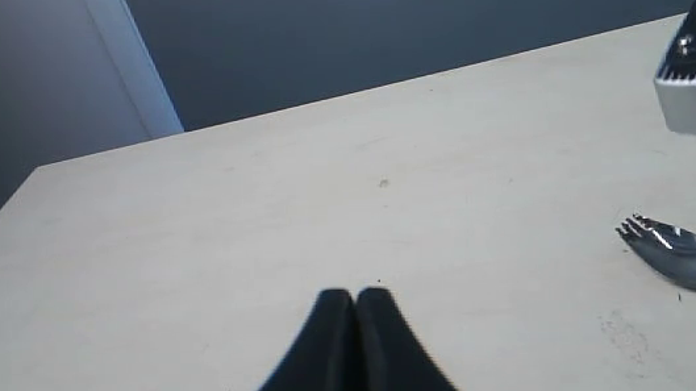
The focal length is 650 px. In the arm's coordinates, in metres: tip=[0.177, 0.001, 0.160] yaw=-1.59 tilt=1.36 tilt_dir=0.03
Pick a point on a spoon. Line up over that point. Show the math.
Spoon: at (684, 258)
Spot straight below the gripper: below the picture
Offset right in the picture: about 0.152 m
Offset up in the picture: about 0.201 m
Picture right, in the arm's axes = (cos(yaw), sin(yaw)) = (cos(-1.59), sin(-1.59)) = (-0.019, -1.000)
Picture up, in the arm's axes = (-sin(yaw), cos(yaw)) = (1.000, -0.019)
Move = offset right * picture right + offset up * picture up = 0.152 * (-0.019, -1.000) + 0.201 * (1.000, -0.019) = (0.198, -0.156) m
Target = tip + move = (0.177, 0.001) + (0.198, -0.156) = (0.375, -0.155) m
Distance to move = sqrt(0.198^2 + (-0.156)^2) = 0.252 m
Lined up to begin with (within 0.02 m)? 0.252 >= 0.02, so no
